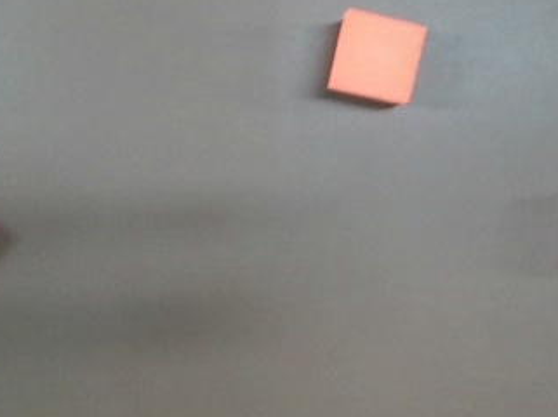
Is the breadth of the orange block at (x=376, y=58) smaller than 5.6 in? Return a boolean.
true

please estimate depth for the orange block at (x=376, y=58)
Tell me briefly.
The orange block at (x=376, y=58) appears at a camera distance of 20.0 in.

